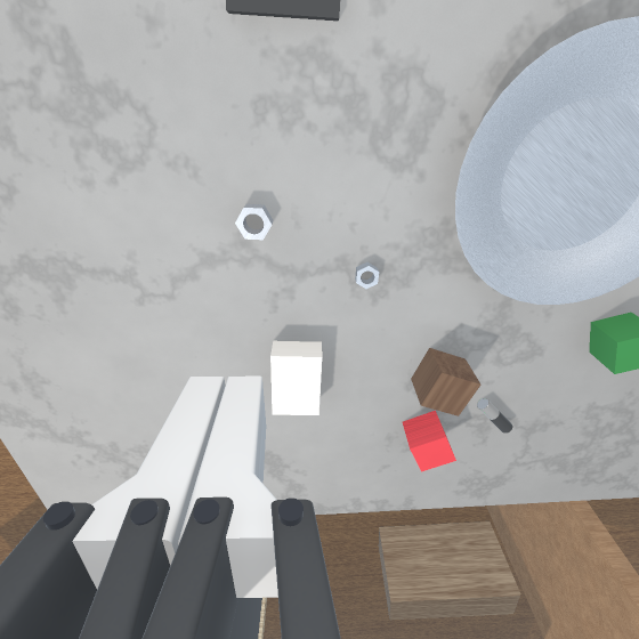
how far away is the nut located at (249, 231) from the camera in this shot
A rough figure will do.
Its depth is about 31 centimeters.
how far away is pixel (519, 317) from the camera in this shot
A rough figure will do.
Its depth is about 37 centimeters.
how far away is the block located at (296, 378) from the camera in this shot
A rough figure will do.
Its depth is about 36 centimeters.
